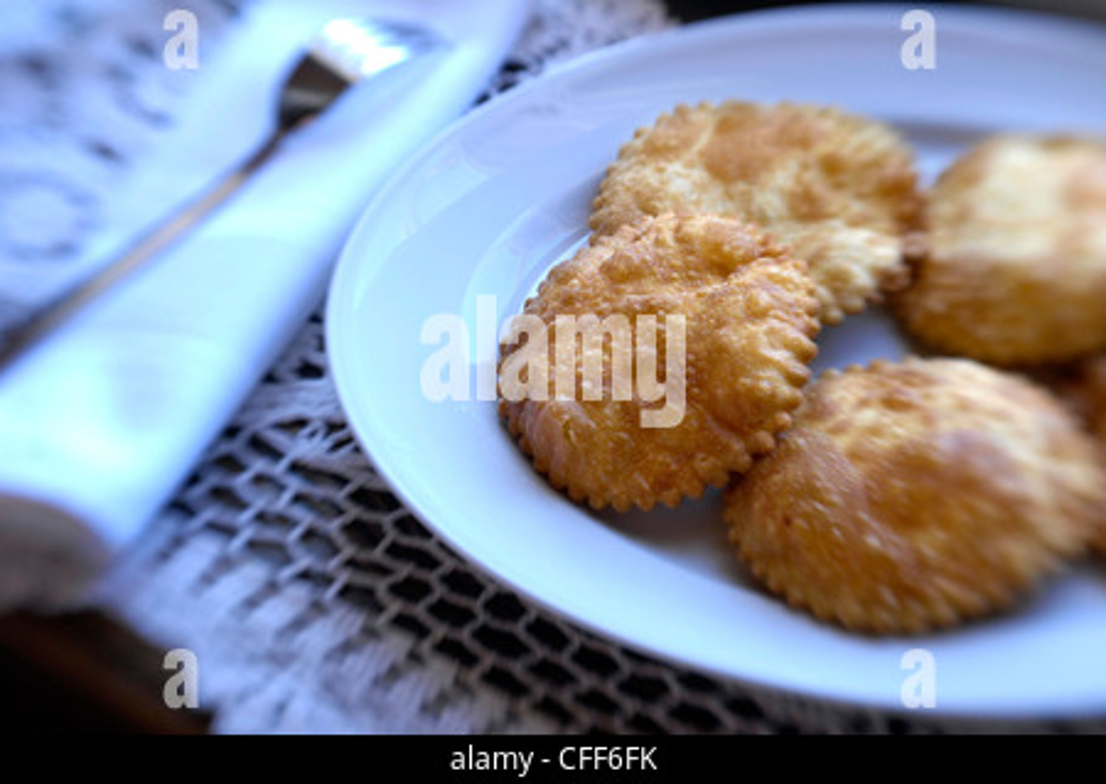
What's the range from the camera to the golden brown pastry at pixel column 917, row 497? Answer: Approximately 283 mm.
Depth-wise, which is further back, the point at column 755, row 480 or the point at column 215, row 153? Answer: The point at column 215, row 153.
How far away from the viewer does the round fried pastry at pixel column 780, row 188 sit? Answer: Approximately 352 mm.
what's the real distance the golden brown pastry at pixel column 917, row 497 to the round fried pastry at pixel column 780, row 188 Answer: Approximately 98 mm.
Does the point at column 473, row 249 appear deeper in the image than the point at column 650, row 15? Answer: No.
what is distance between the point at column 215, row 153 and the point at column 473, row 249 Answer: Approximately 80 mm.
